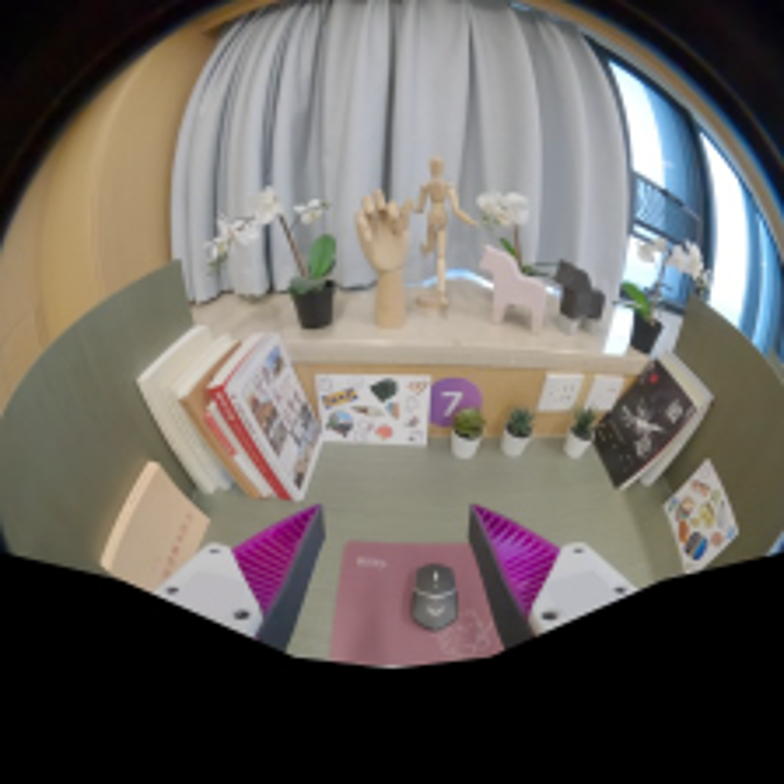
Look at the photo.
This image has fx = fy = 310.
> Which edge of the photo, left or right, is the book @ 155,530 nearer to?
A: right
B: left
B
> Would shifting the book a little to the left in the picture bring it closer to the picture card @ 351,411 there?
A: no
B: yes
A
